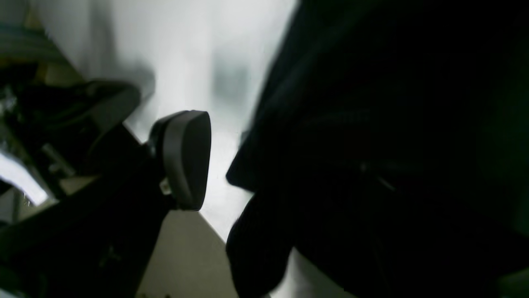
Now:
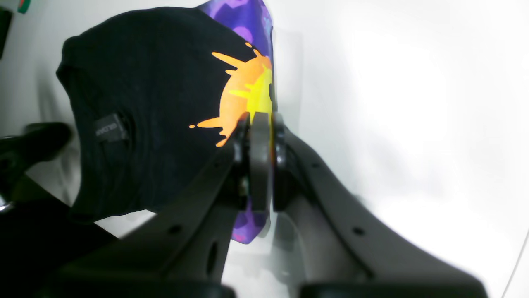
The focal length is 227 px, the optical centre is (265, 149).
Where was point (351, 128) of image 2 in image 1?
out of view
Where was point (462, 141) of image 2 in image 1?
out of view
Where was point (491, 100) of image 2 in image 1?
out of view
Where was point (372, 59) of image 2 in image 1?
out of view
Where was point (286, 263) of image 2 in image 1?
out of view
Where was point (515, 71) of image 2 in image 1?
out of view
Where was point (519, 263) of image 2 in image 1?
out of view
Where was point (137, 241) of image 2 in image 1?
on the gripper
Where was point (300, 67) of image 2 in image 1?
out of view
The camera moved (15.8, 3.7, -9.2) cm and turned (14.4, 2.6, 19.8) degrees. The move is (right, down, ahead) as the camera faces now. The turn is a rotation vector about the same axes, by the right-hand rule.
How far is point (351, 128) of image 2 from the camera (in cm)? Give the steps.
In image 1: out of view, so can't triangulate
Depth by eye ≈ 17.3 cm
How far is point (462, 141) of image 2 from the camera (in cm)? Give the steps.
In image 1: out of view, so can't triangulate
Depth by eye ≈ 14.5 cm
